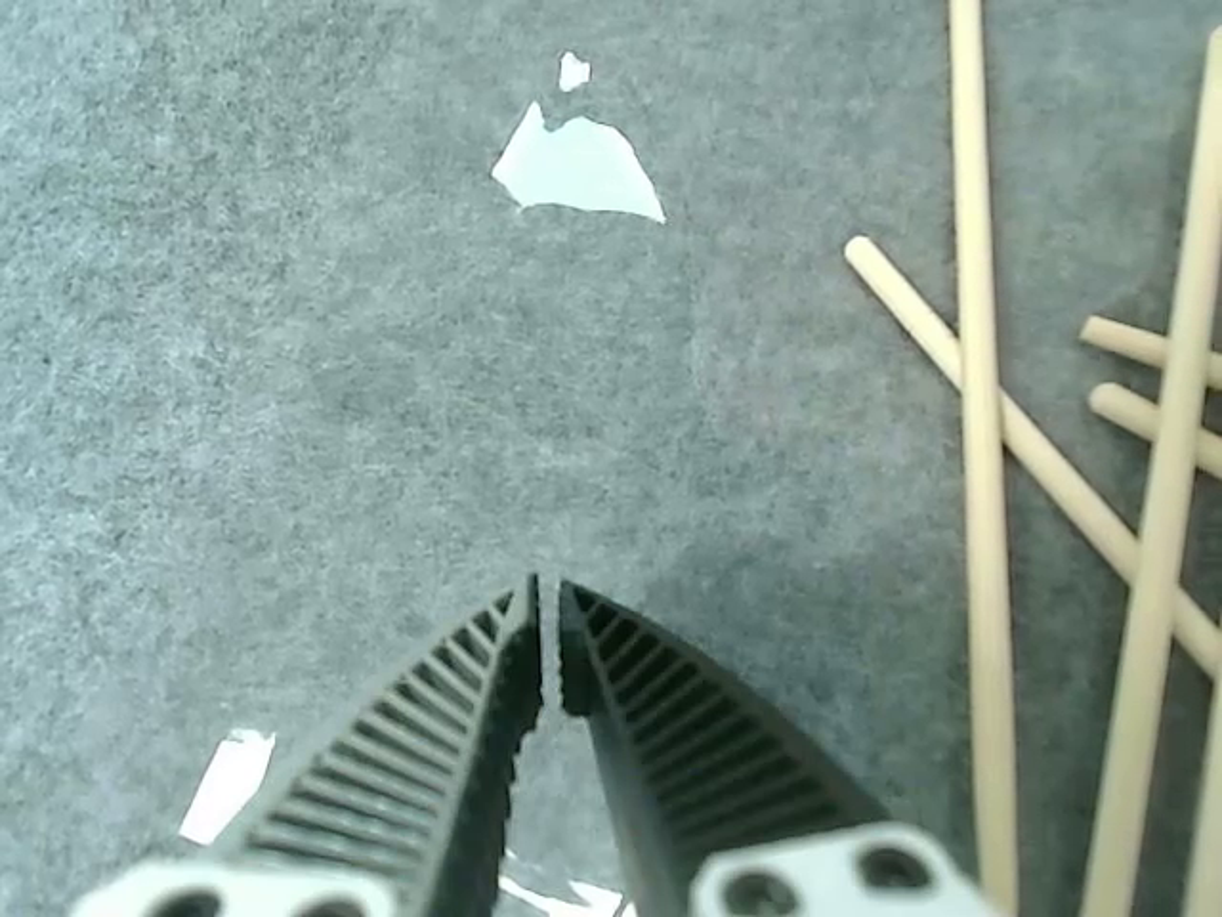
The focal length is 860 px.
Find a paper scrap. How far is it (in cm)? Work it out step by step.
Position in the image: (583, 163)
Opposite edges: (574, 208), (602, 124)
Size in pixels = √((602 − 574)² + (208 − 124)²) = 89 px
Actual size ≈ 2.0 cm
Distance = focal length × actual size ÷ size in pixels = 860 × 2.0 ÷ 89 = 19.3 cm
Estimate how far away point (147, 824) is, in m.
0.17
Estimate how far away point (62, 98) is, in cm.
22.2
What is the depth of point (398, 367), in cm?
18.2
